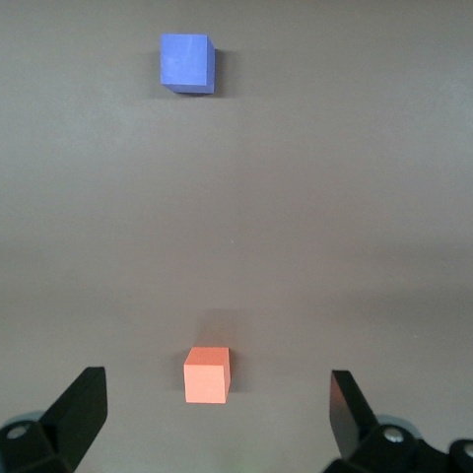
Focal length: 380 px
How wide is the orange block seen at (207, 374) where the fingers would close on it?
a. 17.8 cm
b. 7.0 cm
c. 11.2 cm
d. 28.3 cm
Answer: b. 7.0 cm
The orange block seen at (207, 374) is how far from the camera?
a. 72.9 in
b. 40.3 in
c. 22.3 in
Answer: c. 22.3 in
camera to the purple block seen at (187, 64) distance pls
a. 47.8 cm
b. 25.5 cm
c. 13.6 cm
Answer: a. 47.8 cm
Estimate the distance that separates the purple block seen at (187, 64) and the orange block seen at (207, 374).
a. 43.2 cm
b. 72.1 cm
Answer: a. 43.2 cm
